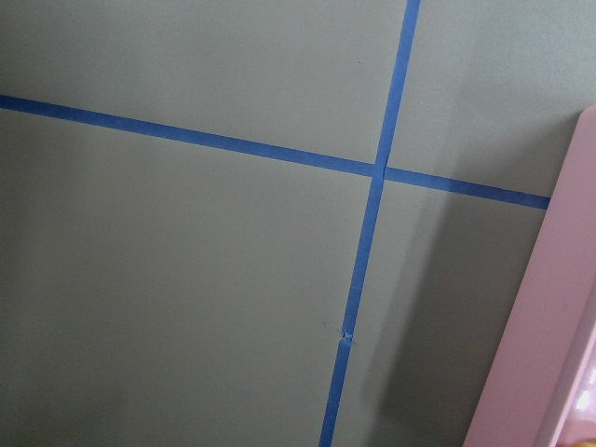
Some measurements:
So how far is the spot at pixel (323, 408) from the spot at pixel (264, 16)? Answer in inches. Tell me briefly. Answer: Somewhere around 12.3 inches.
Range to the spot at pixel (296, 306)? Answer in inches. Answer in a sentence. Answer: Its depth is about 13.7 inches.
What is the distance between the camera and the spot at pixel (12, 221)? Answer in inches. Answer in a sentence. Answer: The spot at pixel (12, 221) sits about 13.5 inches away.
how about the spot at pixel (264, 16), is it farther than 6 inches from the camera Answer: Yes.
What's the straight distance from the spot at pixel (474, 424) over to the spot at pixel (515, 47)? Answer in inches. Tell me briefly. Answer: Somewhere around 11.7 inches.
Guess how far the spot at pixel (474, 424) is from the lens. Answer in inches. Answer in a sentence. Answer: I'd say 13.7 inches.
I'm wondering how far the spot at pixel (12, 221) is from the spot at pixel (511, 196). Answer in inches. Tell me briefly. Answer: roughly 15.5 inches
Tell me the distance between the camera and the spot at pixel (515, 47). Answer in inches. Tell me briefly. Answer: Approximately 12.9 inches.
